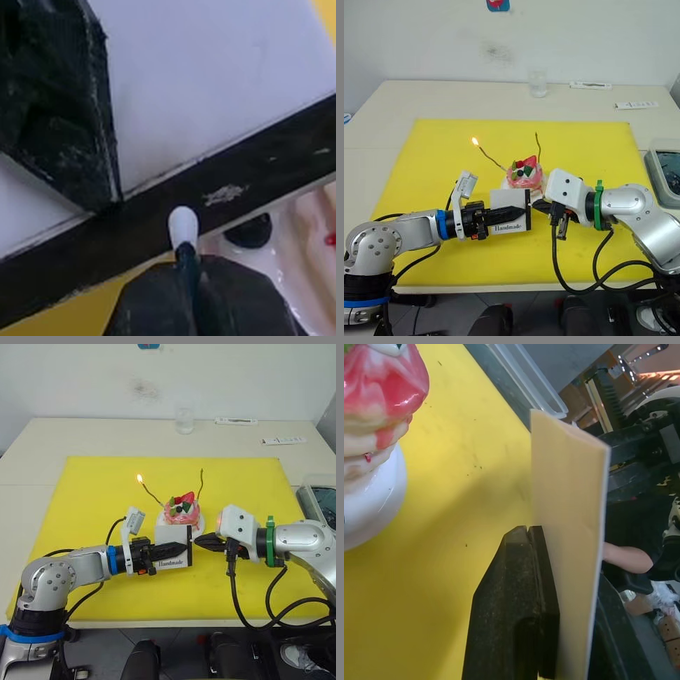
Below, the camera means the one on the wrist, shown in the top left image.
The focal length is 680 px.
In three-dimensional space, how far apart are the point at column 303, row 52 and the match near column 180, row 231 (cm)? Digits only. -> 3.4
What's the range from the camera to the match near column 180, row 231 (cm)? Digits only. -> 10.6
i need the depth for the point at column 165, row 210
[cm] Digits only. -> 11.2
